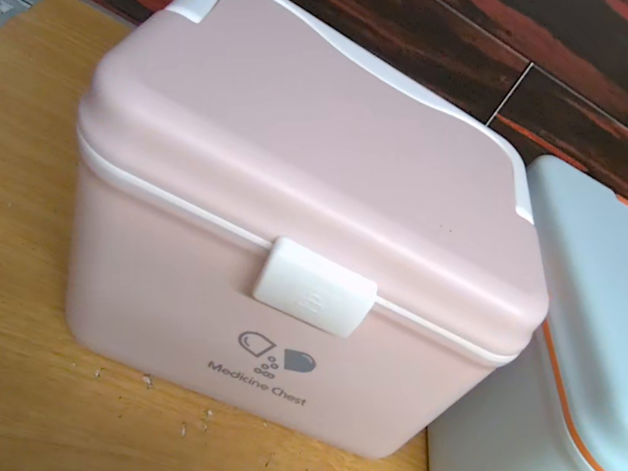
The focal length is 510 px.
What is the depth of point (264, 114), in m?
0.212
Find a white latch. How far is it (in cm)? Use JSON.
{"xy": [309, 287], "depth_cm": 21.1}
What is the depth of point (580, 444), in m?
0.229
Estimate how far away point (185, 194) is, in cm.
19.8
